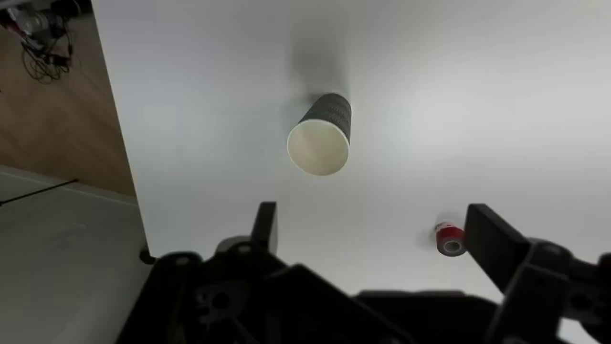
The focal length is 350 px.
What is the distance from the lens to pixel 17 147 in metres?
2.08

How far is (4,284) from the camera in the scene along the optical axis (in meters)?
1.41

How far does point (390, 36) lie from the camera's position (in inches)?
19.60

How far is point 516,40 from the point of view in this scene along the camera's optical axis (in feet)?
1.54

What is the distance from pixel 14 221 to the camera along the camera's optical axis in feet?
5.61

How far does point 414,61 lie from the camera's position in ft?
1.68

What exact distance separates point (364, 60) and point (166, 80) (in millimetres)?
345

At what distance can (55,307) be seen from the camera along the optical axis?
137.0 cm

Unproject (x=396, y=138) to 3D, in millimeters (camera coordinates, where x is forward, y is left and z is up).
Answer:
(587, -149, 58)

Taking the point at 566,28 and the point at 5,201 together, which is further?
the point at 5,201

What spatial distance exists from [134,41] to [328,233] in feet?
1.67

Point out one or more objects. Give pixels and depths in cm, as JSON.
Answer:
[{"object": "cup", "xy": [324, 135], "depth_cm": 55.8}, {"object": "roll", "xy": [449, 239], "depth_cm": 63.7}]

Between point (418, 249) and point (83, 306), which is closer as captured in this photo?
point (418, 249)

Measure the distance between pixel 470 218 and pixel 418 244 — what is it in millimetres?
585

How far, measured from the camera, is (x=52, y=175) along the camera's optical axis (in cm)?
215.1

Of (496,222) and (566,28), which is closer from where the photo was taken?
(496,222)

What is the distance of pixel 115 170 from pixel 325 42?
1903 mm

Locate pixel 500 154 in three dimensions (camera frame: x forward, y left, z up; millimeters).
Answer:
(564, -310, 31)
